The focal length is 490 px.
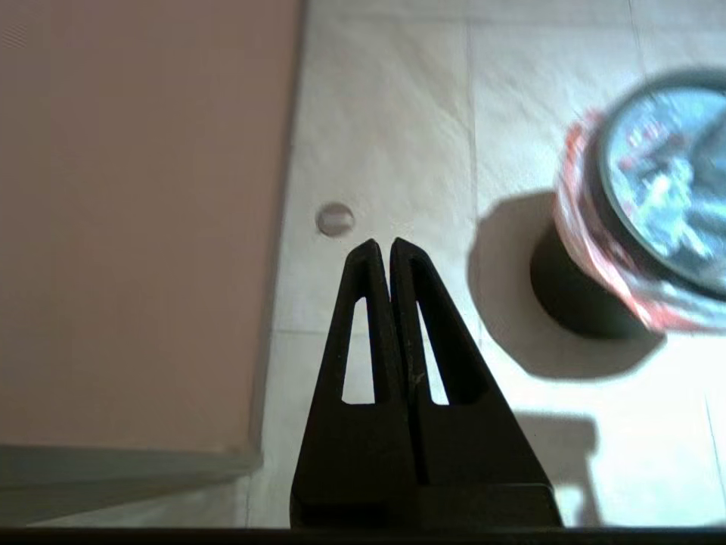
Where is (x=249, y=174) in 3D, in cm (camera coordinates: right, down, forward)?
(-14.0, -12.0, 60.0)

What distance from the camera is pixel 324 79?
87.7 centimetres

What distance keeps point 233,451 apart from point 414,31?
2.594 ft

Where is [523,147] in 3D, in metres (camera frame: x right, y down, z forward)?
(0.264, -0.207, 0.827)

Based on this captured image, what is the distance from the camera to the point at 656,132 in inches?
20.45

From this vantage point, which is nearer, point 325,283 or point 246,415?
point 246,415

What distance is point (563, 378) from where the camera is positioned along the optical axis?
0.684 m

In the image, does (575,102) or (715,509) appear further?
(575,102)

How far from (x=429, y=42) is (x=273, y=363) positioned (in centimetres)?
64.6

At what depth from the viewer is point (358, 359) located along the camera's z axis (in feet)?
2.467

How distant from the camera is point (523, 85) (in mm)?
876

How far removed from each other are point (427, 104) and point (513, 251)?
30.3 centimetres

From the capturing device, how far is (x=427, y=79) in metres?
0.880

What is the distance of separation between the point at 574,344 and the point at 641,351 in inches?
3.64

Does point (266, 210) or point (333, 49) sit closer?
point (266, 210)

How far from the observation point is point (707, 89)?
1.667ft

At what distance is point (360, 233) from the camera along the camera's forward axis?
775 mm

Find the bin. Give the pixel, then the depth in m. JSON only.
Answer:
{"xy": [576, 299], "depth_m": 0.631}
